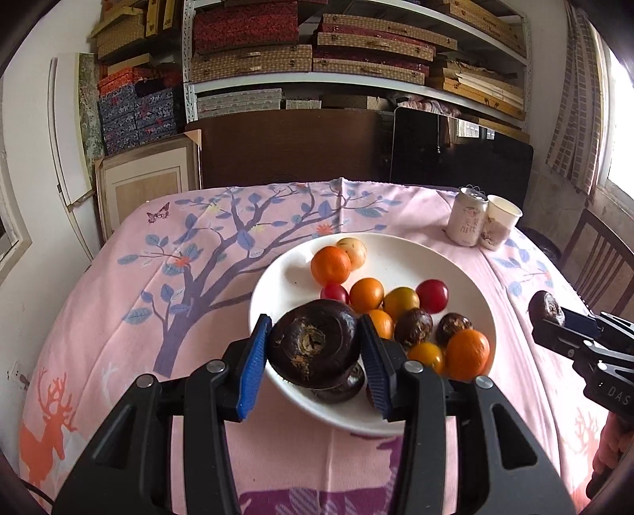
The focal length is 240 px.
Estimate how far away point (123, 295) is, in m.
0.257
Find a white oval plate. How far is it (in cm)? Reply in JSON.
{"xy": [397, 262], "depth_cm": 31.5}
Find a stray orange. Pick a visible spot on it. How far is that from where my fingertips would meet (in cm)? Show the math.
Where the fingertips would meet: pixel (313, 324), depth ≈ 13.1 cm
Stray orange: pixel (331, 265), depth ≈ 26.0 cm
Ahead = object depth - fingertip depth = 26.0 - 13.1 = 12.9 cm
Right of the fingertips ≈ 1.9 cm
Down from the fingertips ≈ -2.9 cm
Total distance = sqrt(ahead^2 + right^2 + down^2) = sqrt(12.9^2 + 1.9^2 + (-2.9)^2) = 13.4 cm
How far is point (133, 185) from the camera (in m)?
0.911
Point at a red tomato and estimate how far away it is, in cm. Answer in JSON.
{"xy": [432, 292], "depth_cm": 23.3}
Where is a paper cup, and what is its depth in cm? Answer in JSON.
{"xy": [503, 215], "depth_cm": 31.1}
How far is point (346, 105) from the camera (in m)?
0.986
